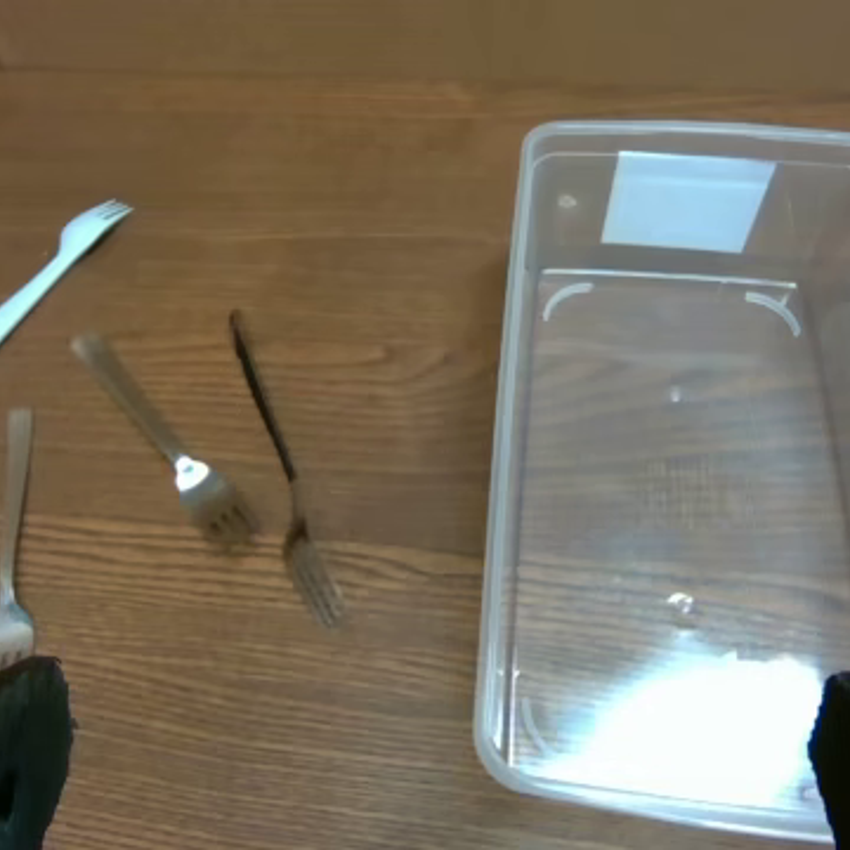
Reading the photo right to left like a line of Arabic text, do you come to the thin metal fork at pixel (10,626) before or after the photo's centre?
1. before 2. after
2.
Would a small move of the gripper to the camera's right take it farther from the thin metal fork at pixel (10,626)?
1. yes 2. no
1.
